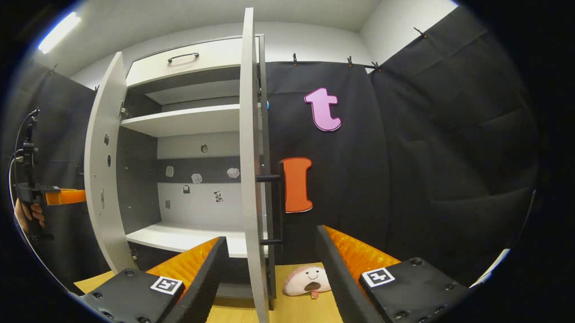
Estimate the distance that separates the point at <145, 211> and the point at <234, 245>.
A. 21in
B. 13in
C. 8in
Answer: B
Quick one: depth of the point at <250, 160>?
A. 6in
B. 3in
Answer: A
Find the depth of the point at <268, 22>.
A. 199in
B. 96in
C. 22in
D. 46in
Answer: D
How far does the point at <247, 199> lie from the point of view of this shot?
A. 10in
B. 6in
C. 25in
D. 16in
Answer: B
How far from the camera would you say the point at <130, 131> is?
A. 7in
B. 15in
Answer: B
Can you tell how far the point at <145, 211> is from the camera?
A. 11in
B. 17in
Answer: B
